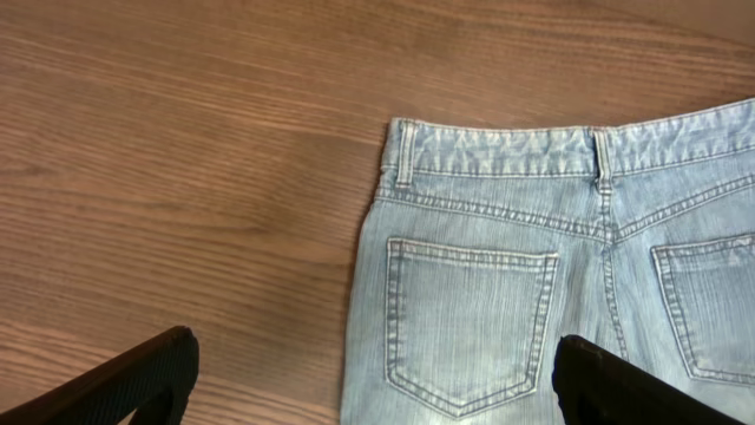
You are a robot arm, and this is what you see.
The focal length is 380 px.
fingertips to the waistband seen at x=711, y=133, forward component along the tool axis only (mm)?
246 mm.

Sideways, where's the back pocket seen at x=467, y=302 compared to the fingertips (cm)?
7.1 cm right.

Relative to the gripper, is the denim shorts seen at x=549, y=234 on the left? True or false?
False.

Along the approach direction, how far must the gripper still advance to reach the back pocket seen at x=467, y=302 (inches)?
6.8 in.

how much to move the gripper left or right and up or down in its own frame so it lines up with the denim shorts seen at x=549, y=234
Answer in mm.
139 mm right and 80 mm down.

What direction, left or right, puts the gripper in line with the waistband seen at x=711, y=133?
Right.

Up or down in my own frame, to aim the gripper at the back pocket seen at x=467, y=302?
Down.

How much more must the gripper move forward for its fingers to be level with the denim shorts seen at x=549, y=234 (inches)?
7.9 in.

